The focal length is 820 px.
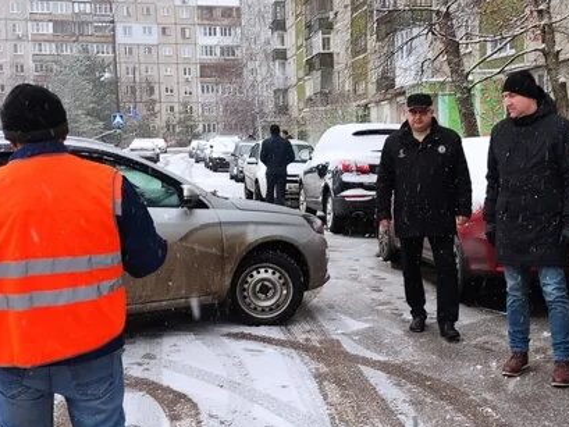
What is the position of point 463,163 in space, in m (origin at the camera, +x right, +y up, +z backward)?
(1.32, 0.37, -5.97)

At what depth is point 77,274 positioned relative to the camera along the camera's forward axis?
275 cm

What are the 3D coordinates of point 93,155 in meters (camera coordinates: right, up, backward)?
(-1.39, 0.43, -6.23)

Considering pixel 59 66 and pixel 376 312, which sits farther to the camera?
pixel 59 66

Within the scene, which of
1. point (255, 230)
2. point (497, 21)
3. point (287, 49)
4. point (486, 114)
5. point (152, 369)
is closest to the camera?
point (152, 369)

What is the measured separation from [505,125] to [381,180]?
1482 millimetres

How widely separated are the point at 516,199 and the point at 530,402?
1.20m

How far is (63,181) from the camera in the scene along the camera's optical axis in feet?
8.94

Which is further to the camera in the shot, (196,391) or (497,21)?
(497,21)

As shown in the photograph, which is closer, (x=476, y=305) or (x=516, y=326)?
(x=516, y=326)

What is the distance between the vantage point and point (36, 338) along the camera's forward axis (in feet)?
8.86

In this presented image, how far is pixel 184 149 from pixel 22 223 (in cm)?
7335

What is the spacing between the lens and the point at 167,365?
570 centimetres

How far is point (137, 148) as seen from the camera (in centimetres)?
4083

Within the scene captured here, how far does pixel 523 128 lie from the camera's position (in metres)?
4.87

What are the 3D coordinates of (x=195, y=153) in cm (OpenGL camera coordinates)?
(-558, 379, -5297)

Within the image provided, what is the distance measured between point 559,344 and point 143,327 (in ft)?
11.3

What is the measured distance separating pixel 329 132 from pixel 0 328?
11950 millimetres

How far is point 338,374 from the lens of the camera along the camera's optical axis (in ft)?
17.5

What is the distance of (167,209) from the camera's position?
6309mm

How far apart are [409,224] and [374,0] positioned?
1612 centimetres

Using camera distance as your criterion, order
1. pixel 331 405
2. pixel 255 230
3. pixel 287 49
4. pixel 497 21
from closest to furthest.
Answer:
pixel 331 405, pixel 255 230, pixel 497 21, pixel 287 49

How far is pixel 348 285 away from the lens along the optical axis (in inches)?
337
